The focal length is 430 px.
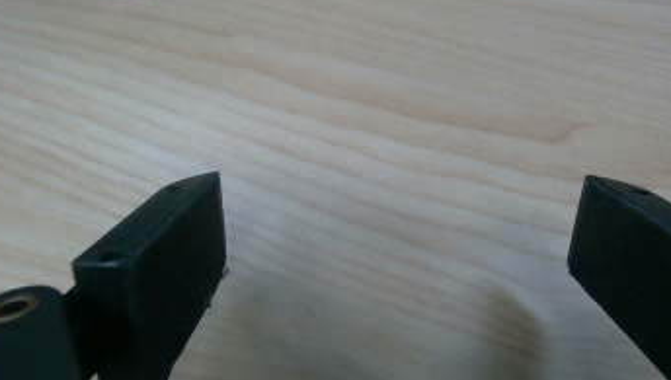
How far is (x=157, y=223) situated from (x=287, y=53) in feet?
0.35

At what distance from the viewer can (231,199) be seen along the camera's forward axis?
127mm

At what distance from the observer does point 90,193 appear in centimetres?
12.7

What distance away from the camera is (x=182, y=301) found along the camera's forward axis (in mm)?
76

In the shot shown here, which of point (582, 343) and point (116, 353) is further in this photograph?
point (582, 343)

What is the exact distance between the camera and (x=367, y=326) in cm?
10.8

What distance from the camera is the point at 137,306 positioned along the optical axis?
63mm

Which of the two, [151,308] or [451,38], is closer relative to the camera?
[151,308]

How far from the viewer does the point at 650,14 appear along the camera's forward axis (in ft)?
0.58

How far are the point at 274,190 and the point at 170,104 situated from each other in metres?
0.05

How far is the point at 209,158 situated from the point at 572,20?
0.16m

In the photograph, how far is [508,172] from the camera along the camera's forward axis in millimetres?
133

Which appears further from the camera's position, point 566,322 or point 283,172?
point 283,172

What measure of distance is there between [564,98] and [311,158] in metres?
0.10

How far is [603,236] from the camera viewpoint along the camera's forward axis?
8.0 centimetres

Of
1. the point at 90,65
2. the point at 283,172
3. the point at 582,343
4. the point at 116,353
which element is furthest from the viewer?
the point at 90,65

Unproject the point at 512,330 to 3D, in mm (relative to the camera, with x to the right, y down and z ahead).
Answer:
(45, 36, 108)

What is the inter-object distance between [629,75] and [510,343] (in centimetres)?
12.1

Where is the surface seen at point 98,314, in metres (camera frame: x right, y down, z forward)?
(-0.034, 0.018, 0.063)

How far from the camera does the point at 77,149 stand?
0.14 m

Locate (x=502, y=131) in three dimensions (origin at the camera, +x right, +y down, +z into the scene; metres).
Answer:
(0.057, -0.020, 0.142)

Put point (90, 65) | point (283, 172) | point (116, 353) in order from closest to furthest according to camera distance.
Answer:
1. point (116, 353)
2. point (283, 172)
3. point (90, 65)

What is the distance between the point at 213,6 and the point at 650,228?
0.17 meters
